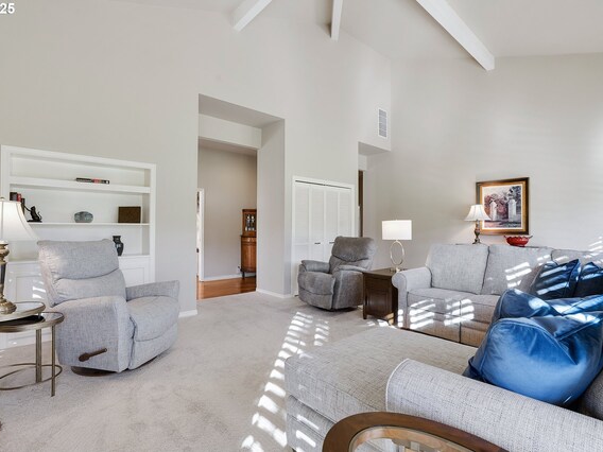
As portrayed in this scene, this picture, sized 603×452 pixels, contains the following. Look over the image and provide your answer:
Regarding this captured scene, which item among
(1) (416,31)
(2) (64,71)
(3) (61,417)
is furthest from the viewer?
(1) (416,31)

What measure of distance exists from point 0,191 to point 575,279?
15.6 ft

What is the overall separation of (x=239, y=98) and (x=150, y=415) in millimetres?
3976

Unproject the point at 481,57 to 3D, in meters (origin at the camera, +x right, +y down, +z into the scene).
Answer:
(2.93, -2.74, 5.43)

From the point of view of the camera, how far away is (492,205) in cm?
568

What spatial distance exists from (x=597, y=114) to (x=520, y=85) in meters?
1.16

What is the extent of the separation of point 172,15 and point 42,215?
8.98ft

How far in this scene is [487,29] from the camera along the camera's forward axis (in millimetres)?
4855

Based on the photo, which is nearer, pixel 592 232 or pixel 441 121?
pixel 592 232

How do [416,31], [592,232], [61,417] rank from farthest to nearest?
1. [416,31]
2. [592,232]
3. [61,417]

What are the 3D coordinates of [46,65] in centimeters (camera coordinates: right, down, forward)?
(-249, -157, 331)

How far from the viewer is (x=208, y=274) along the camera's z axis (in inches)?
273

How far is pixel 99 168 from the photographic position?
379 cm

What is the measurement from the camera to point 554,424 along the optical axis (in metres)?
0.77

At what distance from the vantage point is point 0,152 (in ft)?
10.1

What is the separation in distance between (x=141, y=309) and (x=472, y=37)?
5842 millimetres

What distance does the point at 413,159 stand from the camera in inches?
266

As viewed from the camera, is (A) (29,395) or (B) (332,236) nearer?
(A) (29,395)

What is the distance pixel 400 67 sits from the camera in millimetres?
6938

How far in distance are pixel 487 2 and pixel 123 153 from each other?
191 inches

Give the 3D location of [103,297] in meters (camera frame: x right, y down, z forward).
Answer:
(-1.44, 0.52, 2.46)

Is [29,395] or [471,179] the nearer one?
[29,395]

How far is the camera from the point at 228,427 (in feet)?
5.96
